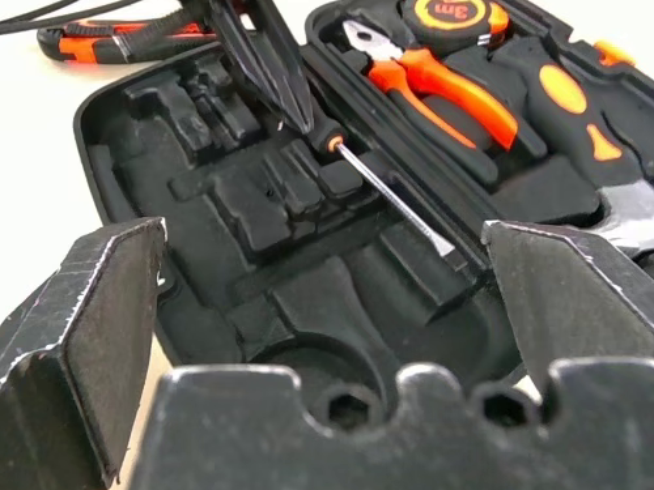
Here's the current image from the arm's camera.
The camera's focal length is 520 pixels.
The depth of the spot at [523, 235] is 89 millimetres.
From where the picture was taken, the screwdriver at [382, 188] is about 245 millimetres away.
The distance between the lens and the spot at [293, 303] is 217 millimetres.
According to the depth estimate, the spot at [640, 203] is 247 millimetres from the camera.
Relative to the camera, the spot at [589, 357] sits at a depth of 74 millimetres.
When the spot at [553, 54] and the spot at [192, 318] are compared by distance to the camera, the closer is the spot at [192, 318].
